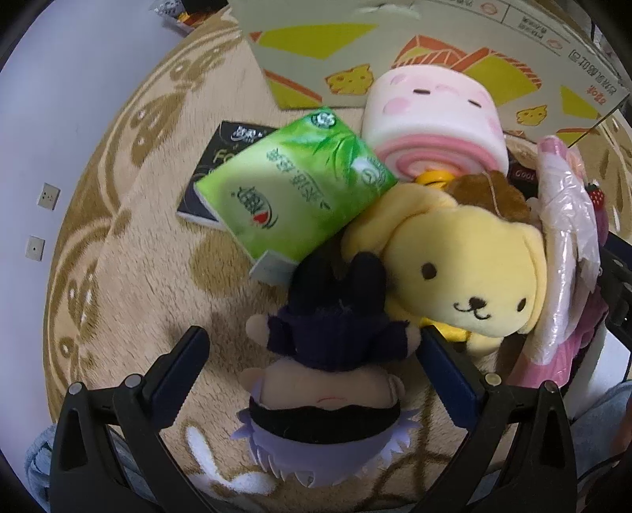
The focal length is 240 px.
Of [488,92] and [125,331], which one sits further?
[125,331]

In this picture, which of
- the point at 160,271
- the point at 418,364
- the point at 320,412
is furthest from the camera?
the point at 160,271

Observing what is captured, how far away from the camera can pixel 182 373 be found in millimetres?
75

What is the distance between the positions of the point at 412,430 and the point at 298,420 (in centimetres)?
7.8

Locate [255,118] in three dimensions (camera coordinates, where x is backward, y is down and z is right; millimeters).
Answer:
(-149, -98, -40)

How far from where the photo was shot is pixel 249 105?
0.151 metres

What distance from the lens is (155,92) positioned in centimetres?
19.4

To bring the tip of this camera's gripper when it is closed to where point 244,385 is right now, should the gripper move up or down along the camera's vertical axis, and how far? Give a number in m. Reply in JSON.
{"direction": "down", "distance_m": 0.022}

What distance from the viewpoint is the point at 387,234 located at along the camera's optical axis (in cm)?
9.4

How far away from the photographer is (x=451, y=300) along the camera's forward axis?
81mm

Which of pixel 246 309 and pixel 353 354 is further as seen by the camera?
pixel 246 309

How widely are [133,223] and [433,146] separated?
19.8 centimetres

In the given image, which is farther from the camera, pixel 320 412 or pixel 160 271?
pixel 160 271

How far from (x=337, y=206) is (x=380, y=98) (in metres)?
0.061

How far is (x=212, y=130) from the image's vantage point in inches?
6.06

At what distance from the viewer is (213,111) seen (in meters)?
0.156

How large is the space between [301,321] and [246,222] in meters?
0.042

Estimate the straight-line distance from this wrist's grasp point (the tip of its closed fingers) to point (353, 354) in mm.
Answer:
48

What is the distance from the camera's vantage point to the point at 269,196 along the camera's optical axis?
0.293ft

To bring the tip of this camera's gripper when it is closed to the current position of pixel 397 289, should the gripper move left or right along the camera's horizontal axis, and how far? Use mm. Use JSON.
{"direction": "right", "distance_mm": 35}

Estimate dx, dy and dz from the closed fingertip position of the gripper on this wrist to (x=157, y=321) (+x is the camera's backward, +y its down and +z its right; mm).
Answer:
(0, 6, -100)

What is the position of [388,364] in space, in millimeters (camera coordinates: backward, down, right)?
(-112, 55, 39)

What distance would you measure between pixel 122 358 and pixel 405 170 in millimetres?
230

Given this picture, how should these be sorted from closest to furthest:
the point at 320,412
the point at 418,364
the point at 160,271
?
the point at 320,412 → the point at 418,364 → the point at 160,271

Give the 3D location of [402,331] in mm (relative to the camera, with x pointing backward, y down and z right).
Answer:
(-89, 29, 35)

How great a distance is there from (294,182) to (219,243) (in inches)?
2.59

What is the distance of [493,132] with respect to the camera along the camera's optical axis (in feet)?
0.247
